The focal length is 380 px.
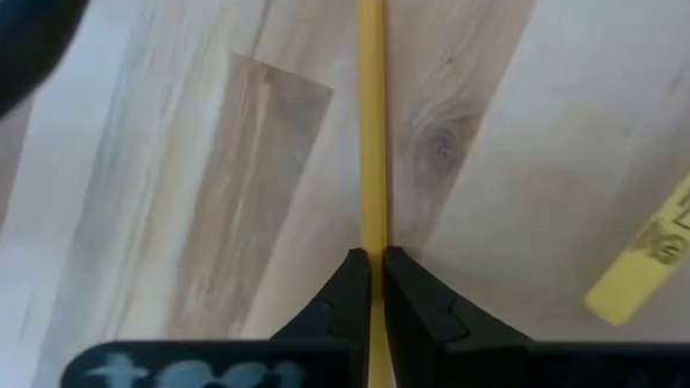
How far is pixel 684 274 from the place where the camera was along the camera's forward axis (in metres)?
0.082

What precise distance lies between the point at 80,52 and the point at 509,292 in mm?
178

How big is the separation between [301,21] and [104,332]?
0.472 feet

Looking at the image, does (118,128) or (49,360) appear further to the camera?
(49,360)

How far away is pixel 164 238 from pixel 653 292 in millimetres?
146

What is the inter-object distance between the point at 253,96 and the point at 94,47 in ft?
0.257

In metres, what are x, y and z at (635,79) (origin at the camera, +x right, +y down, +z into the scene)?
(0.065, -0.026, 0.084)

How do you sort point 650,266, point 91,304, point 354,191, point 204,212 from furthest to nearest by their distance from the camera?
point 91,304, point 204,212, point 354,191, point 650,266

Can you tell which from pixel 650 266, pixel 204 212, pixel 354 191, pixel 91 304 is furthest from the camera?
pixel 91 304

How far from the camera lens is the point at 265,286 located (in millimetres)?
124

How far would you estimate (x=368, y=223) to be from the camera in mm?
106

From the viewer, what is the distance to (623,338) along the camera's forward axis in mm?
87

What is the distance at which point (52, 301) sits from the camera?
166 mm

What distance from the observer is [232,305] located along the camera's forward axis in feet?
0.423

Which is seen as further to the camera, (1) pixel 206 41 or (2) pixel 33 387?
(2) pixel 33 387

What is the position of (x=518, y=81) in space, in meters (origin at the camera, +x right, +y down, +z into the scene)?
(0.043, -0.028, 0.093)

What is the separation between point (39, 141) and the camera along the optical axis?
16.4 centimetres

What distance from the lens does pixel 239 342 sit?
0.117ft

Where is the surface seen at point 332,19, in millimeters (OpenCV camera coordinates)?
(-4, -51, 111)

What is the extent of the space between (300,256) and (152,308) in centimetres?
6.9

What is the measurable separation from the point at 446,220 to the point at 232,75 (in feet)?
0.269

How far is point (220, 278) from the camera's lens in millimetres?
130

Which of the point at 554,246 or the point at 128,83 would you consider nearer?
the point at 554,246
